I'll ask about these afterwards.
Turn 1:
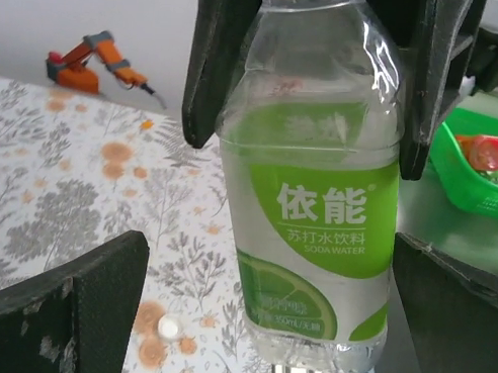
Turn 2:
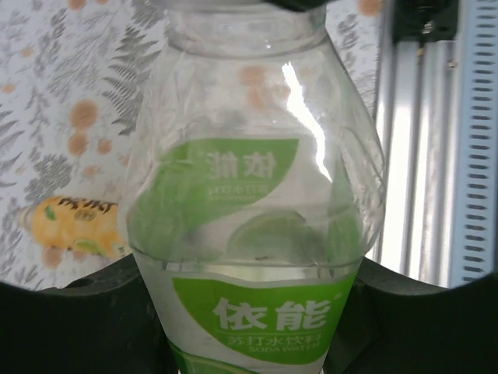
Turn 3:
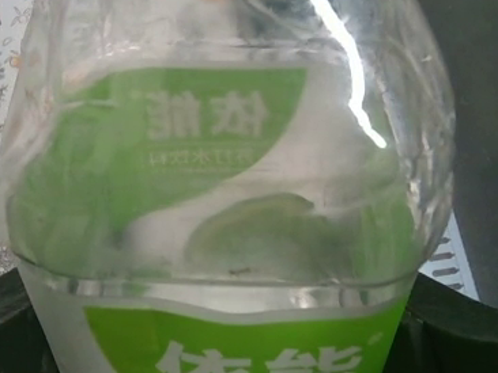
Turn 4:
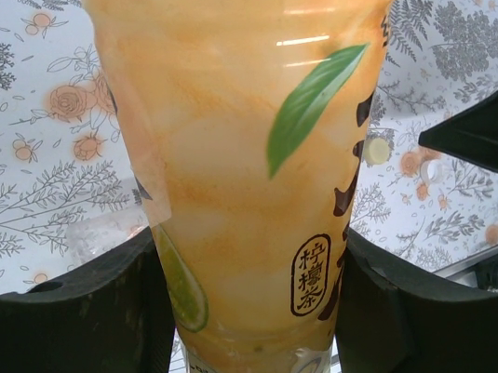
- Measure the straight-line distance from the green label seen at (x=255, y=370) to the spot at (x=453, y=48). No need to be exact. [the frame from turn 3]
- 17 in.
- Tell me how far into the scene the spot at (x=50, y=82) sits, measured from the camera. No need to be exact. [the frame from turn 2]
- 17 in.
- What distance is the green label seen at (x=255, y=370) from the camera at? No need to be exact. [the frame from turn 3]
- 3 in.
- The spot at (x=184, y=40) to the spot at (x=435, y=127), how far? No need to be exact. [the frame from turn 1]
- 26 in.
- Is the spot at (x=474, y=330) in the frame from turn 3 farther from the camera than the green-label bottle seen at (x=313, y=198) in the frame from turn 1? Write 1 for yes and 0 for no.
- 0
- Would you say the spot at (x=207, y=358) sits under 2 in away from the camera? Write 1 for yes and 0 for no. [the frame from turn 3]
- 0
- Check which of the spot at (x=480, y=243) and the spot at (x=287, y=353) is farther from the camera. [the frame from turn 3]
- The spot at (x=480, y=243).
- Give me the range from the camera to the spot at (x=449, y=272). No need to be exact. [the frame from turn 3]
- 15 in.
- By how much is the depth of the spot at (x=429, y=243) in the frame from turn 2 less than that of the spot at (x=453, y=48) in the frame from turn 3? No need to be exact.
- 4 in.
